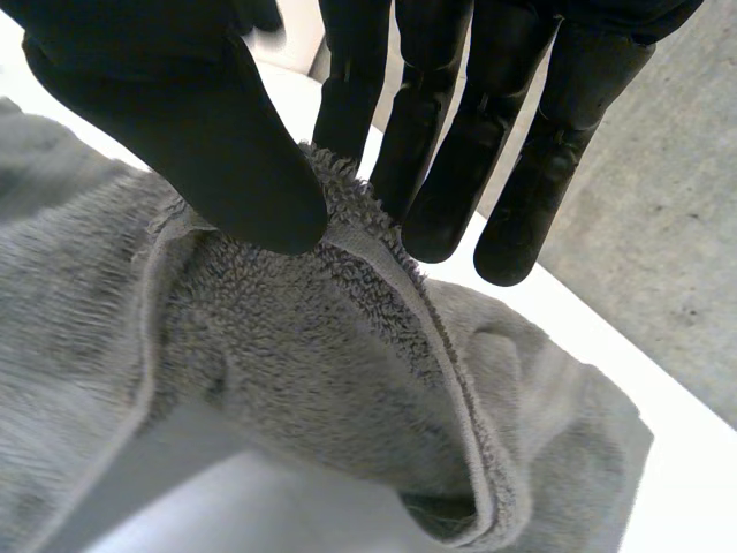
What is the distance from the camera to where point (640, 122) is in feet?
1.87

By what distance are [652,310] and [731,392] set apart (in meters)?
0.12

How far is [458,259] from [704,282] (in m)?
0.30

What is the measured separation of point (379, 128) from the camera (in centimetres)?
83.1

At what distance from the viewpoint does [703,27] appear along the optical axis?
519mm

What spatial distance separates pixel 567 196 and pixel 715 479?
0.37m

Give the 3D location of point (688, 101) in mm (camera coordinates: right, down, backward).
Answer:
(386, -203, -535)

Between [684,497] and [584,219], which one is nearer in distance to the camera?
[684,497]

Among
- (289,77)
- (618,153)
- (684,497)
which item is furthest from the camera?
(289,77)

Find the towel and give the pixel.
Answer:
(288, 380)

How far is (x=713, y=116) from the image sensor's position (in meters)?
0.52

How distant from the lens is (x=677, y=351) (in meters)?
0.57

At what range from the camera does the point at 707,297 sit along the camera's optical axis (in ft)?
1.78

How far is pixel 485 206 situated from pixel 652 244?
23.7 centimetres

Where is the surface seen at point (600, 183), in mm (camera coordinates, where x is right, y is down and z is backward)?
(317, -119, -606)

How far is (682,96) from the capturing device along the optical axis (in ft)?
1.76

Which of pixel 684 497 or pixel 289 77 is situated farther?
pixel 289 77

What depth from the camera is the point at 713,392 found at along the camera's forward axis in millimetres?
548
